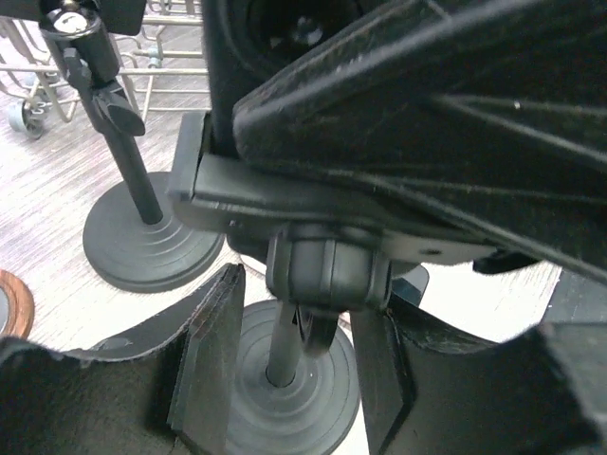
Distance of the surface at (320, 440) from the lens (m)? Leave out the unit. 0.235
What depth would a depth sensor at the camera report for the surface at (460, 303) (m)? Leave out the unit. 0.305
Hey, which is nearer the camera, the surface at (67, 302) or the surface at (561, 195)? surface at (561, 195)
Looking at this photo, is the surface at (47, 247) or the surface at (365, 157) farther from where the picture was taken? surface at (47, 247)
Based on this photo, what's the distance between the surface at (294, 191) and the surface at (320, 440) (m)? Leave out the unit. 0.214
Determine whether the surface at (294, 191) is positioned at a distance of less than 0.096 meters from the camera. Yes
